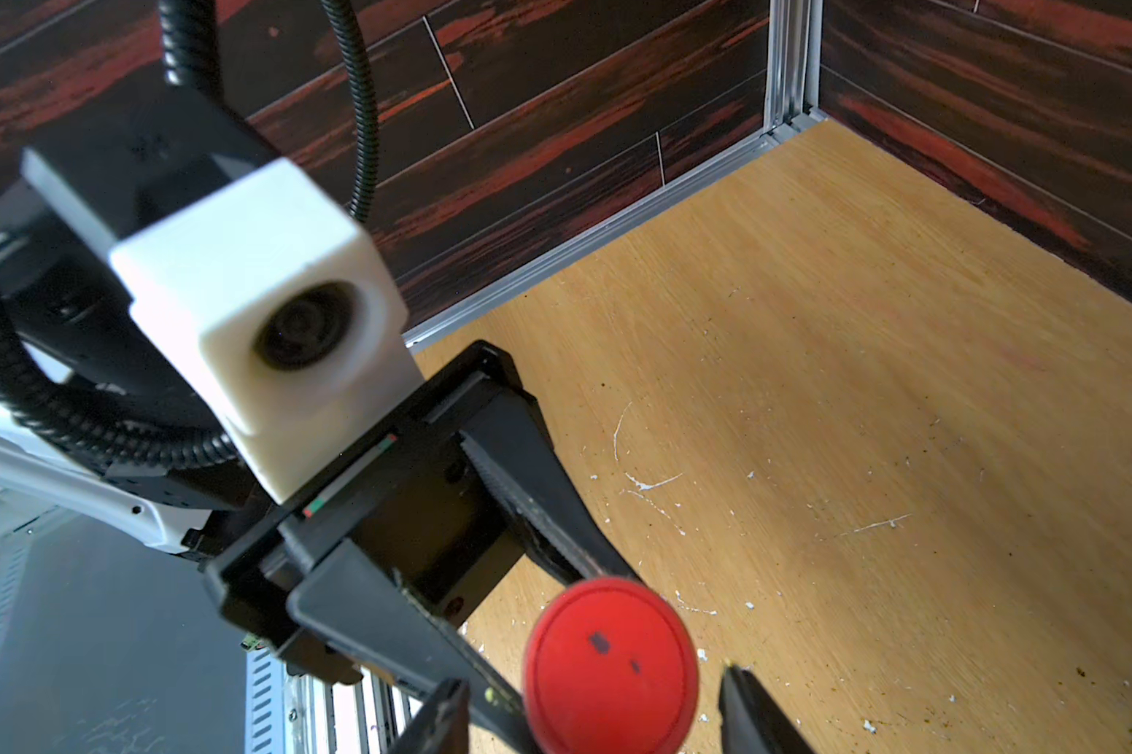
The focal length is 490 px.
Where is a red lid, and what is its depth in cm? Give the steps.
Pixel: (609, 654)
Edge pixels: (524, 683), (697, 683)
Size in the image = 697 - 524 = 173 px
True size ≈ 3.2 cm
Depth = focal length * true size / size in the image = 490 * 3.2 / 173 = 9.1 cm
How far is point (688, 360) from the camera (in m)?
0.522
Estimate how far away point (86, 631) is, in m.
0.587
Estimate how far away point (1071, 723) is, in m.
0.306
